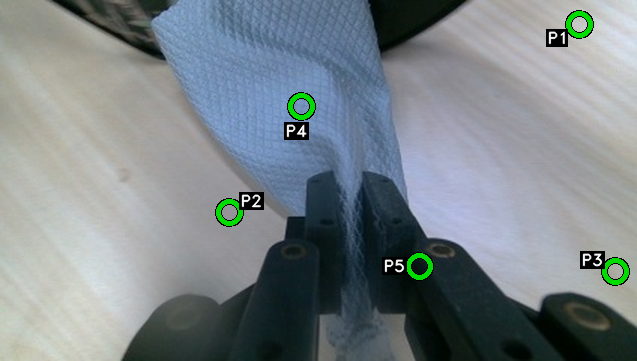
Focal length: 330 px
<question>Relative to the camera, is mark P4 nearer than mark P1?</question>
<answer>Yes</answer>
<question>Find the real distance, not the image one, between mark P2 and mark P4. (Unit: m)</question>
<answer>0.058</answer>
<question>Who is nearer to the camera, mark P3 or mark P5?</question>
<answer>mark P5</answer>
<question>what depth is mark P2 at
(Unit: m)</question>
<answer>0.137</answer>
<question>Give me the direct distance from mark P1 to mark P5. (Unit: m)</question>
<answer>0.137</answer>
